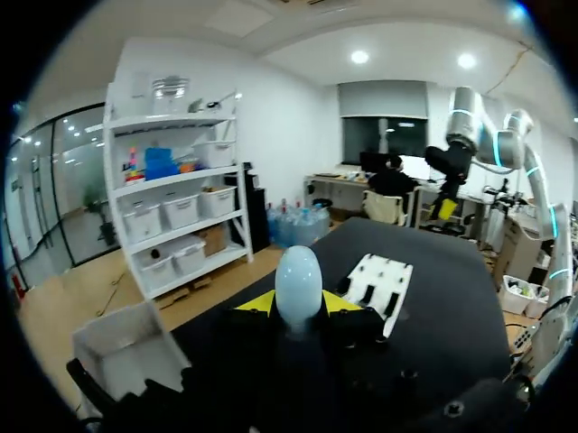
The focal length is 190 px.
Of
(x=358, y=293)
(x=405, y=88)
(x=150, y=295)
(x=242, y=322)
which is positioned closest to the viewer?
(x=242, y=322)

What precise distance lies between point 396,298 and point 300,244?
1733mm

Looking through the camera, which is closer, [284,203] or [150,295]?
[150,295]

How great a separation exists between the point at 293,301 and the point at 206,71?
7.611ft

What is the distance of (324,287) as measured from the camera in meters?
0.45

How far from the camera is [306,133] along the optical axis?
277.4 centimetres

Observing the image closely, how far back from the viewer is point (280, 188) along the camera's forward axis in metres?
2.59

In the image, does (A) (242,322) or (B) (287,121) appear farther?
(B) (287,121)

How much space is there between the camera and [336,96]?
2844 millimetres

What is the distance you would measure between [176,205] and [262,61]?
84.33 inches

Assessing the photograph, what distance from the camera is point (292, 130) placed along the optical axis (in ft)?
8.33

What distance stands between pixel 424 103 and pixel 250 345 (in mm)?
3290

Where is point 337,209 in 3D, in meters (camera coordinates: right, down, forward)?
(0.668, -0.178, 3.178)

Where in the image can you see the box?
[126, 346]

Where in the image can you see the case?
(299, 284)

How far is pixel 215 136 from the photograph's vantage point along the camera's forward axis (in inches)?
68.36

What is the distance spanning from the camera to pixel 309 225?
1.97 m

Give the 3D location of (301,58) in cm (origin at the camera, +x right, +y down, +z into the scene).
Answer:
(4.4, -213.1, 182.4)

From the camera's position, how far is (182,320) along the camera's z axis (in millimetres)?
1108
